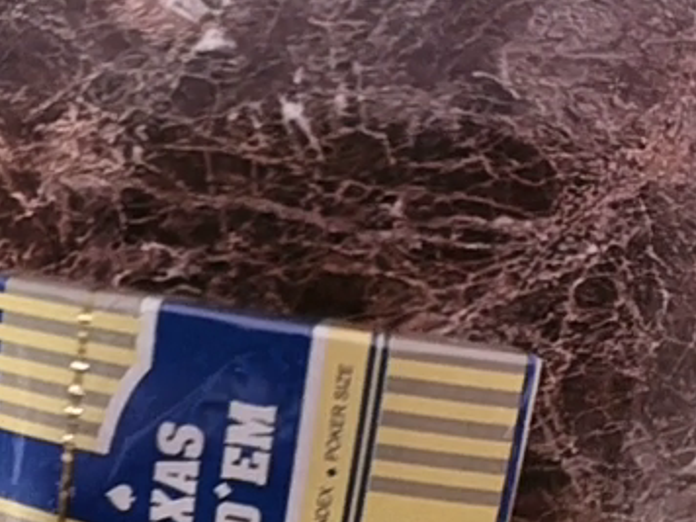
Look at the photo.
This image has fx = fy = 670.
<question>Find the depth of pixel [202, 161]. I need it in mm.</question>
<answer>119 millimetres</answer>
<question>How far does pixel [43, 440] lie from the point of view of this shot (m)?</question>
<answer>0.10 metres</answer>
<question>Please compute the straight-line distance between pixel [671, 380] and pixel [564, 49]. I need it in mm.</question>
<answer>64 millimetres</answer>
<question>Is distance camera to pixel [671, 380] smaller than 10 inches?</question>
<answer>Yes</answer>
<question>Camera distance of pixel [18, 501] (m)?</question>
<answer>0.10 metres</answer>
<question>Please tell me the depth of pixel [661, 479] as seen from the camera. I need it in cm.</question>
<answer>11 centimetres</answer>
